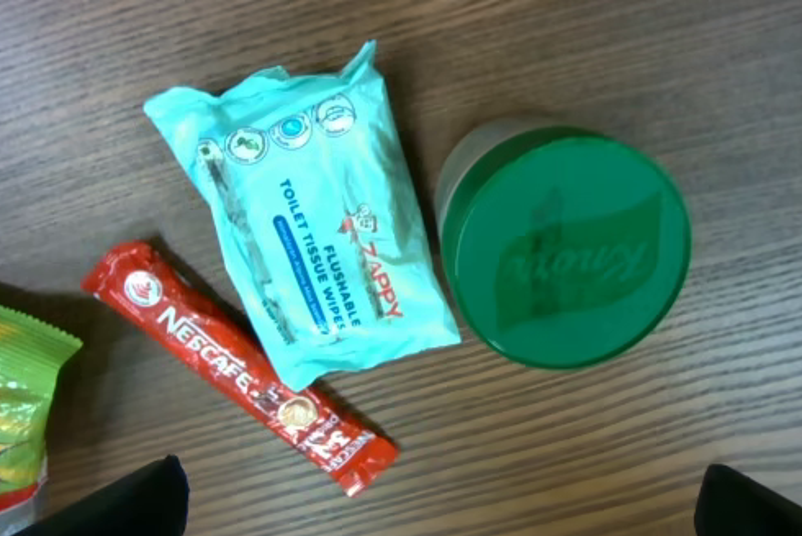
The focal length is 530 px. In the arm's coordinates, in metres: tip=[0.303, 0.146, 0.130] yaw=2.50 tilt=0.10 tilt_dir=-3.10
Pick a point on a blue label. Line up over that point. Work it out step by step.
Blue label: pixel (288, 240)
Where the gripper would land: (420, 275)
Offset right in the picture ≈ -0.047 m
Offset up in the picture ≈ 0.015 m
Picture right, in the arm's axes = (cos(yaw), sin(yaw)) = (cos(2.50), sin(2.50)) = (-0.801, 0.598)
Picture up, in the arm's axes = (-sin(yaw), cos(yaw)) = (-0.598, -0.801)
Move = offset right × picture right + offset up × picture up = -0.047 × (-0.801, 0.598) + 0.015 × (-0.598, -0.801) = (0.029, -0.040) m
New position = tip + move = (0.303, 0.146) + (0.029, -0.040) = (0.332, 0.106) m
Distance to move = √(0.029² + (-0.040)²) = 0.049 m
Already lined up (within 0.02 m)? 0.049 ≥ 0.02, so no
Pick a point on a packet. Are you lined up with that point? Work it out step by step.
Packet: pixel (285, 146)
Where the gripper would land: (420, 275)
Offset right in the picture ≈ -0.045 m
Offset up in the picture ≈ 0.049 m
Picture right, in the arm's axes = (cos(yaw), sin(yaw)) = (cos(2.50), sin(2.50)) = (-0.801, 0.598)
Picture up, in the arm's axes = (-sin(yaw), cos(yaw)) = (-0.598, -0.801)
Move = offset right × picture right + offset up × picture up = -0.045 × (-0.801, 0.598) + 0.049 × (-0.598, -0.801) = (0.007, -0.066) m
New position = tip + move = (0.303, 0.146) + (0.007, -0.066) = (0.310, 0.080) m
Distance to move = √(0.007² + (-0.066)²) = 0.066 m
Lined up (within 0.02 m)? 0.066 ≥ 0.02, so no
